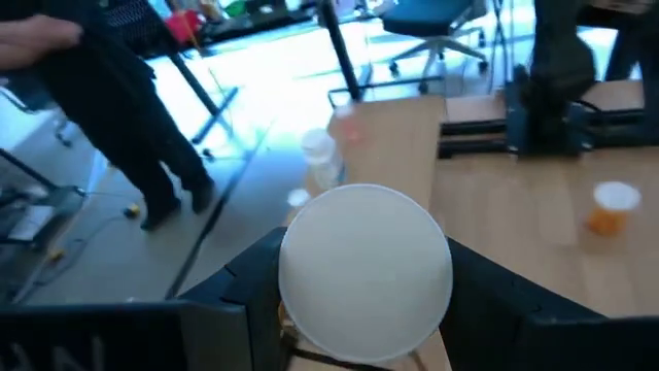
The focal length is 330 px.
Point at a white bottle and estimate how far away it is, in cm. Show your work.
Position in the image: (323, 159)
Endpoints: (308, 164), (339, 151)
Apparent size = sqrt((339 - 308)^2 + (164 - 151)^2) = 34 px
Actual size: about 4.6 cm
Distance = focal length * actual size / apparent size = 330 * 4.6 / 34 = 44.6 cm
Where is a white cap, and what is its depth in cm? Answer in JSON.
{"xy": [616, 196], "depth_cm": 42.3}
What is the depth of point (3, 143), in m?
3.318
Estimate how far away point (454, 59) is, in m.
2.207
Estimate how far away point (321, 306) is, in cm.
8.6
